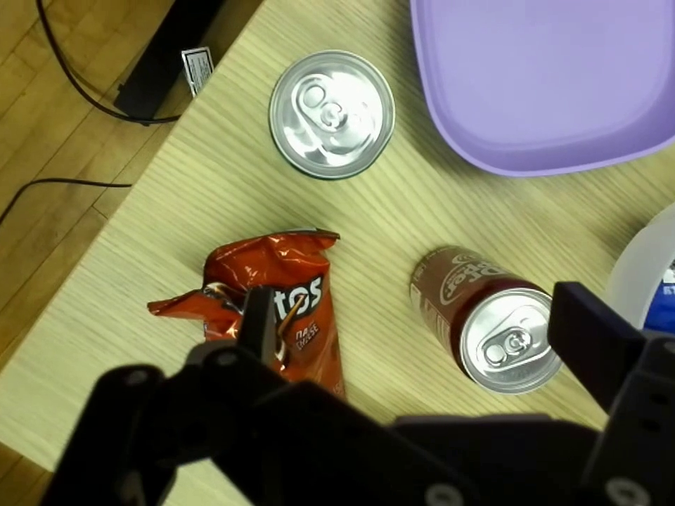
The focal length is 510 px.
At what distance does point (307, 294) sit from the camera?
0.971ft

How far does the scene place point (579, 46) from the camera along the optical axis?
1.068 feet

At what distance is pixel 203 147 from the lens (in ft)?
1.044

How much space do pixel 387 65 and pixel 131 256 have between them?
20.3 centimetres

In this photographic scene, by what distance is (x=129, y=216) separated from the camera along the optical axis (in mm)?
322

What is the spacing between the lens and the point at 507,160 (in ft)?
1.069

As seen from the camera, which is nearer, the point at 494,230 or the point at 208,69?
the point at 494,230

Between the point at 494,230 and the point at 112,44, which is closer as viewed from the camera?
the point at 494,230

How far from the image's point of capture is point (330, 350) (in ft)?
1.077

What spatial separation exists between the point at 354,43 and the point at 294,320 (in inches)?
6.78

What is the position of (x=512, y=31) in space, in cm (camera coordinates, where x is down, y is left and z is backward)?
(-13.7, -10.8, -32.0)

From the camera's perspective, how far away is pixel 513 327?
0.249 m

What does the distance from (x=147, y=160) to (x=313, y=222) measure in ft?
2.581

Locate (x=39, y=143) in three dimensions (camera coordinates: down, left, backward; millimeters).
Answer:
(-216, 588, -987)

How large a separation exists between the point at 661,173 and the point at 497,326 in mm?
193

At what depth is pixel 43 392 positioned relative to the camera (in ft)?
1.110

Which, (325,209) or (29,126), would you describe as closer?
(325,209)
